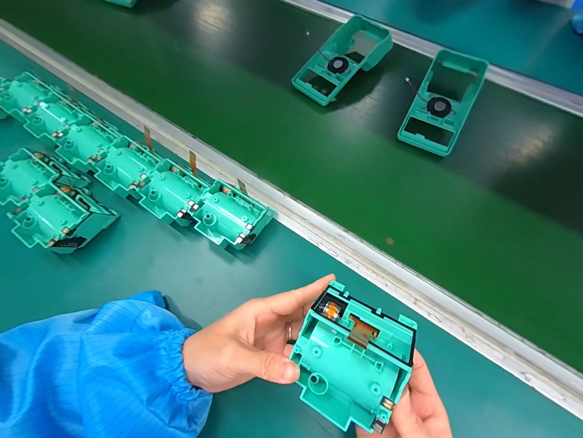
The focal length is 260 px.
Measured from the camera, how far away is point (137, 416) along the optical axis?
0.640 feet

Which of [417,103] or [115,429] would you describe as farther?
[417,103]

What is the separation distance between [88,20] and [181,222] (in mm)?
993

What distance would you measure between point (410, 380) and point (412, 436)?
42mm

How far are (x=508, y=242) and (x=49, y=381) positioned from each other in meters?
0.879

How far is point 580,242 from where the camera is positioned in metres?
0.557

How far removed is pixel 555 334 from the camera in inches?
22.13

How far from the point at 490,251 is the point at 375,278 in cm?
58.6

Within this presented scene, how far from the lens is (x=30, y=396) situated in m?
0.187

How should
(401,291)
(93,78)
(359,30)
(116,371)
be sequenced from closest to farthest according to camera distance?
1. (116,371)
2. (401,291)
3. (93,78)
4. (359,30)

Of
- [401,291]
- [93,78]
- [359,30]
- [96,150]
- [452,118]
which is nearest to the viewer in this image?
[401,291]

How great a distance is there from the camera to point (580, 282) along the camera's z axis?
0.550 m

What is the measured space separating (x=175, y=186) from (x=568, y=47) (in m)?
0.849

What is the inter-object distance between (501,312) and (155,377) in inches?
31.06

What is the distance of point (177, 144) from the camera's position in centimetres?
38.9

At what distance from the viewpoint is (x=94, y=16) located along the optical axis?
2.816 feet

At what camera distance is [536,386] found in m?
0.260

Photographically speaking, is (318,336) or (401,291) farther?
(401,291)

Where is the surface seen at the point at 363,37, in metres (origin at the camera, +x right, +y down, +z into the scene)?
(0.137, -0.345, 0.496)

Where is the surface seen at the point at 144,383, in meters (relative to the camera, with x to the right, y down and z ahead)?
(-0.105, 0.117, 0.186)

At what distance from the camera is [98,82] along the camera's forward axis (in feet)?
1.427

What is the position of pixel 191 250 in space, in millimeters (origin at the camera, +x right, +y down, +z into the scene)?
(-122, 38, 320)

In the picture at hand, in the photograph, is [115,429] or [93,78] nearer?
[115,429]
